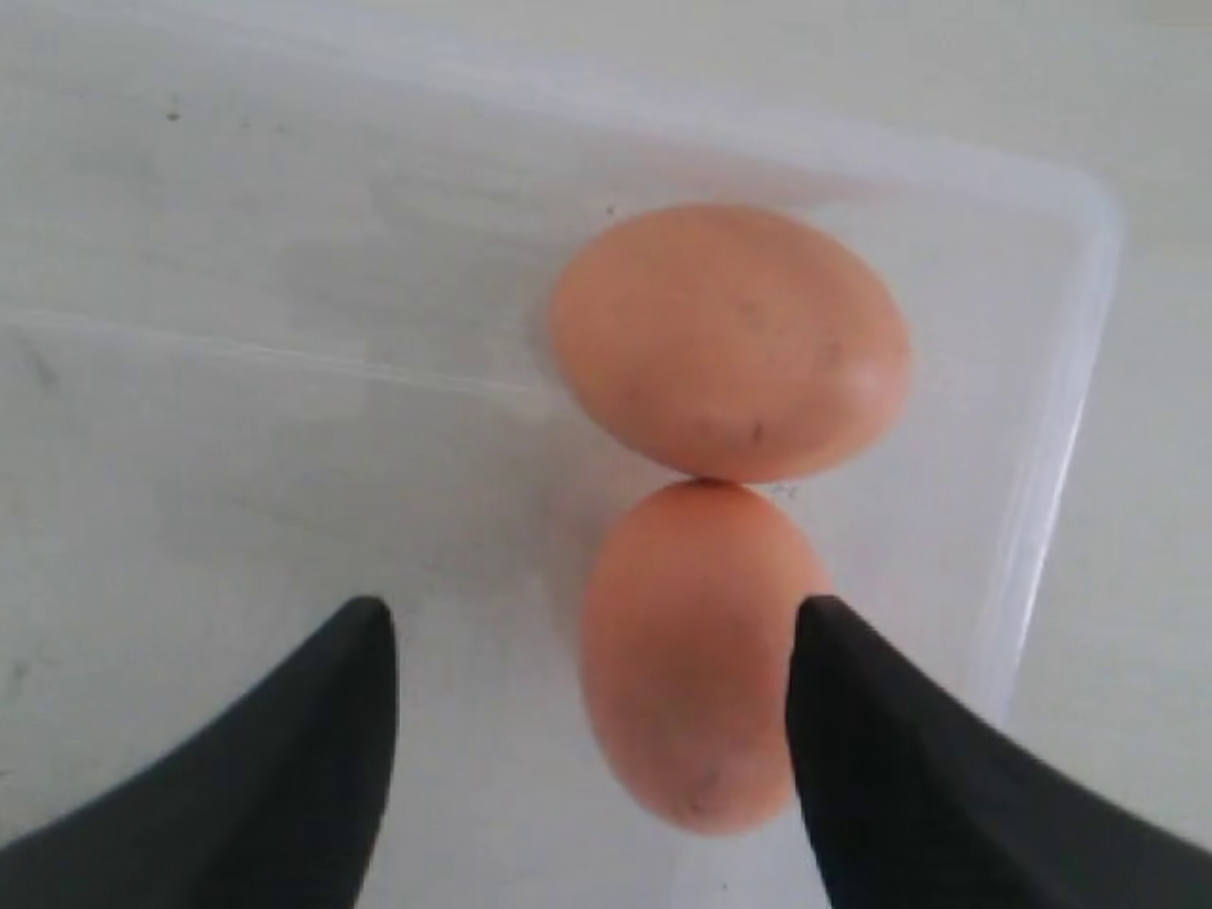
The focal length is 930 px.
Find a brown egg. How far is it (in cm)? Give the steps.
Position in the image: (726, 339)
Opposite edges: (553, 342), (908, 342)
Size in the image = 908 - 553 = 355 px
Physical size ≈ 5.6 cm
Depth = focal length × physical size / size in the image = 930 × 5.6 / 355 = 14.7 cm
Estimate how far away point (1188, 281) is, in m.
0.19
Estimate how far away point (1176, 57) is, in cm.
18.5
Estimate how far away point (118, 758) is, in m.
0.17
